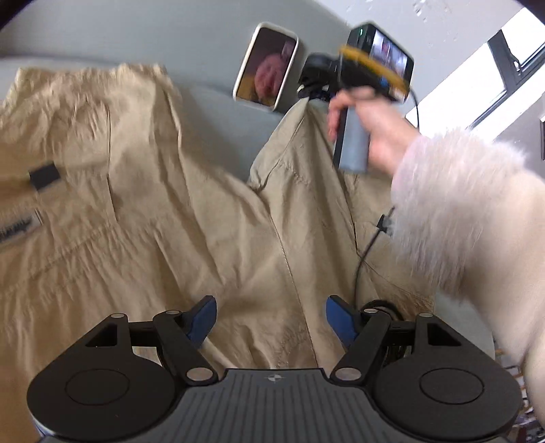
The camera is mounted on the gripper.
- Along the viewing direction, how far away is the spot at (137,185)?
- Close to 16.9 centimetres.
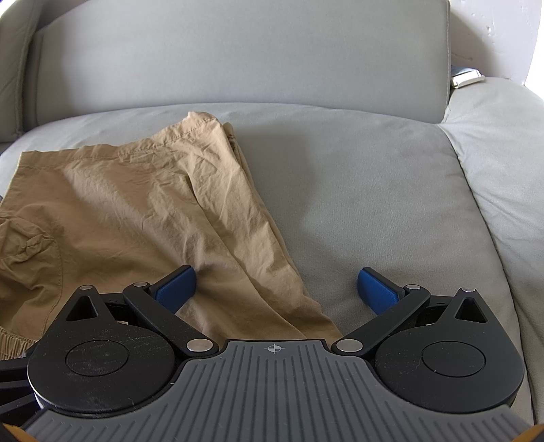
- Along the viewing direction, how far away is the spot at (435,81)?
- Close to 25.5 centimetres.
